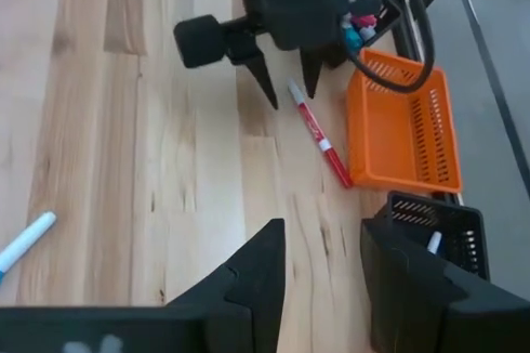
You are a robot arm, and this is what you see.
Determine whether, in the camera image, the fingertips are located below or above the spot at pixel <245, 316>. above
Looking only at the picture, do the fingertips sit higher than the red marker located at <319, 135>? no
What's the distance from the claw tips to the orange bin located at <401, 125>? 356 mm
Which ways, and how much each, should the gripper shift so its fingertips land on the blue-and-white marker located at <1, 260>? 219 mm left / 94 mm down / 116 mm forward
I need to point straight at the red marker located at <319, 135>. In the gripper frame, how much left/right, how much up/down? 22 mm right / 44 mm down
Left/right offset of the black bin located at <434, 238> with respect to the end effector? 148 mm right
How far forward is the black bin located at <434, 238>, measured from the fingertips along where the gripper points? 237 mm
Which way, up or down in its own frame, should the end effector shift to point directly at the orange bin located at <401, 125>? down
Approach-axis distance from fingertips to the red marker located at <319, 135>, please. 275 mm
